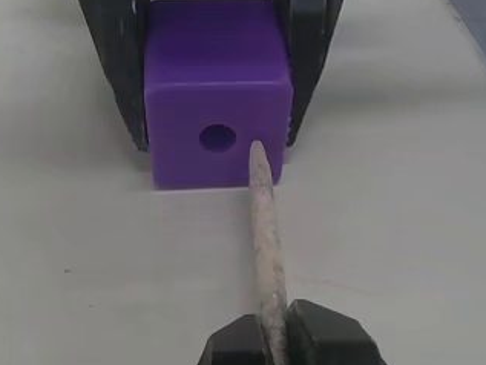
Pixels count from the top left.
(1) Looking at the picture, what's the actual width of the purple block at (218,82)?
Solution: 2.8 centimetres
